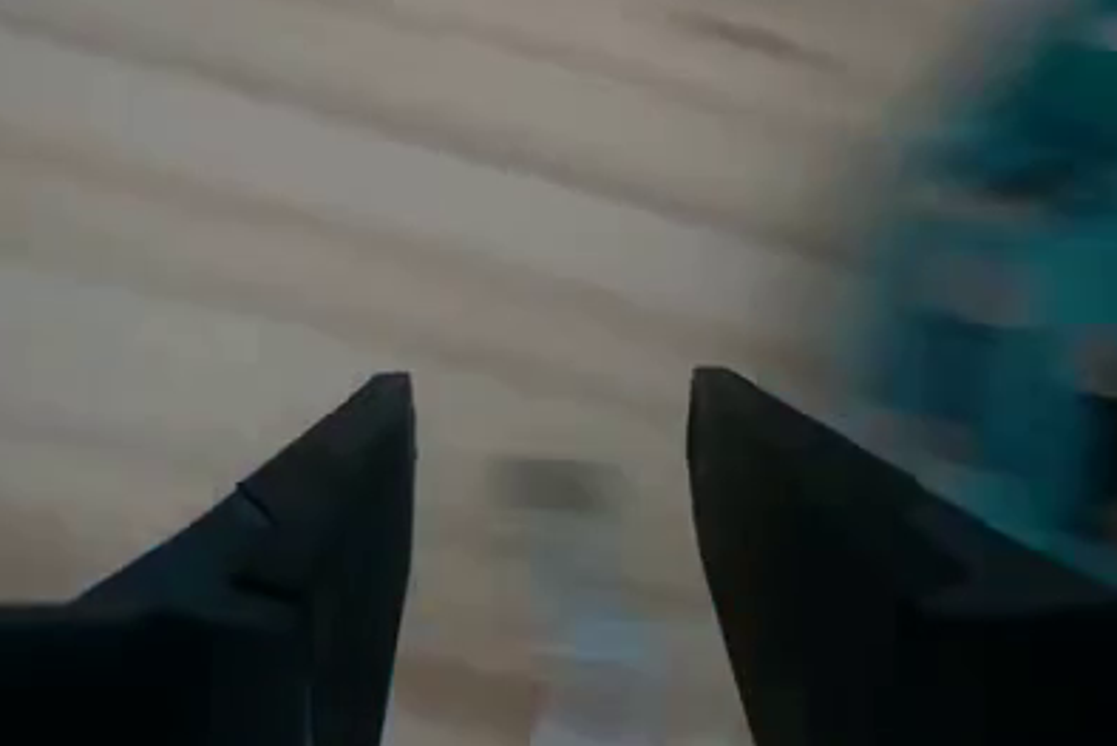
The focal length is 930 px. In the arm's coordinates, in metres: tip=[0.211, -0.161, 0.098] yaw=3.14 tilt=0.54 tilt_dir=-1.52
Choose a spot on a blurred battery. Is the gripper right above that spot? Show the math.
Blurred battery: pixel (557, 486)
Where the gripper would land: (508, 411)
Error right in the image ≈ 0.011 m
Error up in the image ≈ -0.017 m
Image right, in the arm's axes = (cos(yaw), sin(yaw)) = (cos(3.14), sin(3.14)) = (-1.000, 0.002)
Image up, in the arm's axes = (-sin(yaw), cos(yaw)) = (-0.002, -1.000)
Move = error right * image right + error up * image up = 0.011 * (-1.000, 0.002) + (-0.017) * (-0.002, -1.000) = (-0.011, 0.017) m
New position = tip + move = (0.211, -0.161) + (-0.011, 0.017) = (0.200, -0.144) m
Distance to move = sqrt((-0.011)^2 + 0.017^2) = 0.02025 m
Lined up (within 0.02 m)? 0.02025 >= 0.02, so no
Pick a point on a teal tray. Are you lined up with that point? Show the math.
Teal tray: pixel (1092, 358)
Where the gripper would land: (508, 411)
Error right in the image ≈ 0.136 m
Error up in the image ≈ 0.011 m
Image right, in the arm's axes = (cos(yaw), sin(yaw)) = (cos(3.14), sin(3.14)) = (-1.000, 0.002)
Image up, in the arm's axes = (-sin(yaw), cos(yaw)) = (-0.002, -1.000)
Move = error right * image right + error up * image up = 0.136 * (-1.000, 0.002) + 0.011 * (-0.002, -1.000) = (-0.136, -0.011) m
New position = tip + move = (0.211, -0.161) + (-0.136, -0.011) = (0.075, -0.172) m
Distance to move = sqrt((-0.136)^2 + (-0.011)^2) = 0.136 m
Lined up (within 0.02 m)? 0.136 >= 0.02, so no
